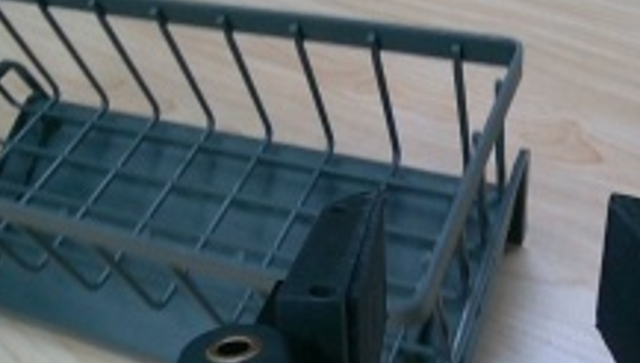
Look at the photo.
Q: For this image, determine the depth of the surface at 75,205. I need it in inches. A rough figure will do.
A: 11 inches
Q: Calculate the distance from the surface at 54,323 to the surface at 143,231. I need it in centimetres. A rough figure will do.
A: 5 centimetres
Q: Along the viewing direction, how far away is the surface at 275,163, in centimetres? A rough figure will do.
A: 27 centimetres
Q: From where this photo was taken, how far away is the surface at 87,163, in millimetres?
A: 291 millimetres
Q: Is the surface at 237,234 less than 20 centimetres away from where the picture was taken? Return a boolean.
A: false
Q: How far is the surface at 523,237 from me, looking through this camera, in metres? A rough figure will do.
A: 0.25 metres
